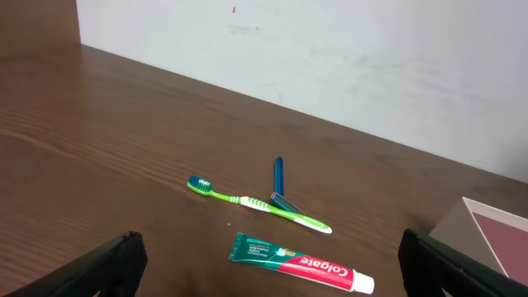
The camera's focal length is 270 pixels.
- In gripper coordinates, how is the toothpaste at x=253, y=252 offset from the fingertips in cm? Use signs: + is right and up and forward.
= -1.2, -13.8, +12.5
- The toothbrush at x=199, y=185, left of the hand or right of it?
= left
- How far must I push the gripper forward so the fingertips line up with the toothbrush at x=199, y=185 in cm?
= 20.5
